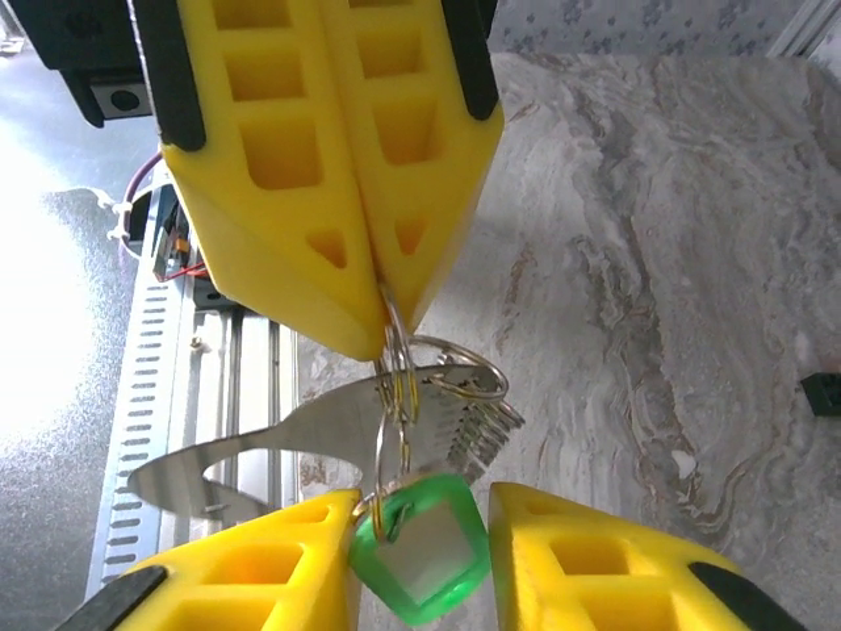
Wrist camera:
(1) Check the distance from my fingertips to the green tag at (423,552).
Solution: approx. 0.9 cm
